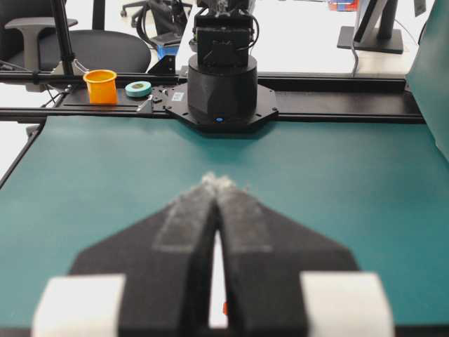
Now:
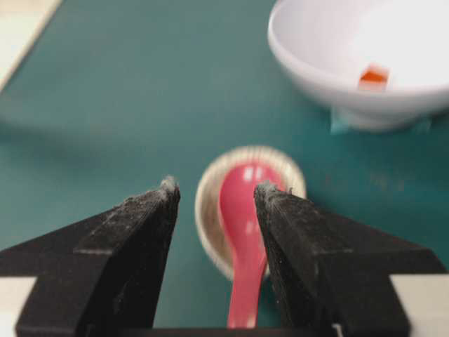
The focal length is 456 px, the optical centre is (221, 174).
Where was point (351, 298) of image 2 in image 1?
on the gripper
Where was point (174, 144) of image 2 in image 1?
out of view
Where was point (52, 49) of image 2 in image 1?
out of view
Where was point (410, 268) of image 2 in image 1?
on the gripper
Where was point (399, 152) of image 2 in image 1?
out of view
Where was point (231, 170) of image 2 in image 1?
out of view
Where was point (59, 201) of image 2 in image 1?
out of view
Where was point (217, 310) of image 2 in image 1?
out of view
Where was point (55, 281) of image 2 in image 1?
on the gripper
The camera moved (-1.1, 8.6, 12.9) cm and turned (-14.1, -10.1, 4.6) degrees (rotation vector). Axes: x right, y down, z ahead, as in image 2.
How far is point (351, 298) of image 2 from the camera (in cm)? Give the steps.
Same point in image 1: it moves with the camera, so can't triangulate
Depth ≈ 7.3 cm
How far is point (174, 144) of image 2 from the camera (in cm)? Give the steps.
Same point in image 1: out of view, so can't triangulate
Depth ≈ 33.9 cm
